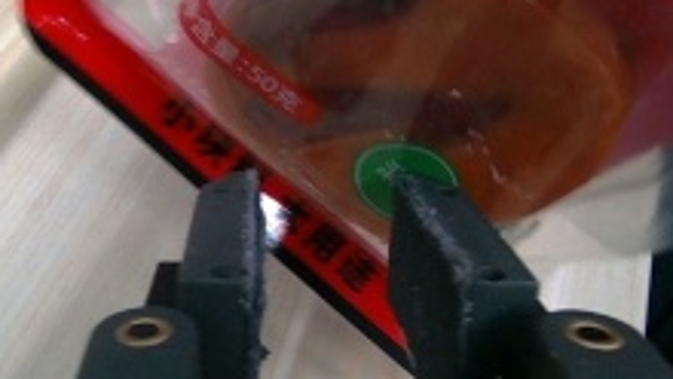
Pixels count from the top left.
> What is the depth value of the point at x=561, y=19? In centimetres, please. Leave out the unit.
10.8
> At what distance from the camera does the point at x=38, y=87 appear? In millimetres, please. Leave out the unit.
165
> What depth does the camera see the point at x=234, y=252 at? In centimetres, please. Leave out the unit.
8.3
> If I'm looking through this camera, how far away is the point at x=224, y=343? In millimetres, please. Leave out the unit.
77
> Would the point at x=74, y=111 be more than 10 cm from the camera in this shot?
Yes
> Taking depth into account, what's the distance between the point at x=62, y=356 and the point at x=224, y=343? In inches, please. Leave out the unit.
3.0
